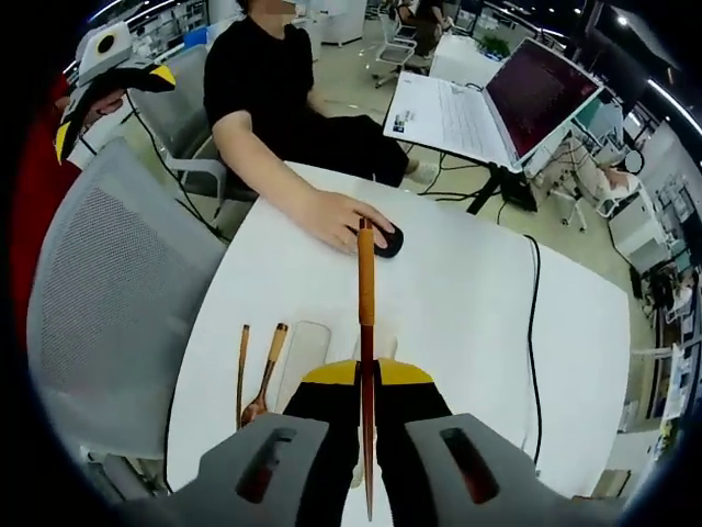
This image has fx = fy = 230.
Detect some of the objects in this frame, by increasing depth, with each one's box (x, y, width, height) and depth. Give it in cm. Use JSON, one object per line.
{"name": "wooden spoon", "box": [241, 323, 47, 103], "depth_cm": 24.4}
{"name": "white laptop", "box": [384, 38, 218, 134], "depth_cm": 41.3}

